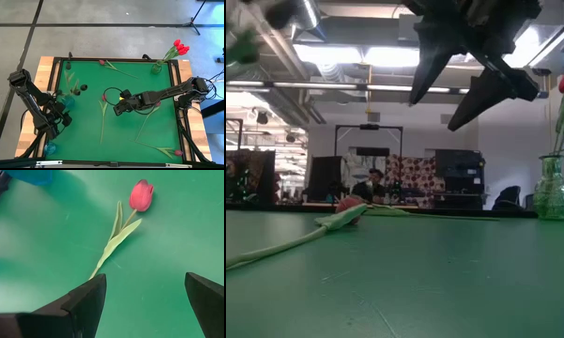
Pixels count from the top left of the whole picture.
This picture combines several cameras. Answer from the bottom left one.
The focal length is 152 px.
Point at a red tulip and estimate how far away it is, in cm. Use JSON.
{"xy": [141, 194], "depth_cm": 22.9}
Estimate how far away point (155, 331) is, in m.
0.22
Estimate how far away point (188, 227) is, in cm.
22.9
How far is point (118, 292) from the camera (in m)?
0.25
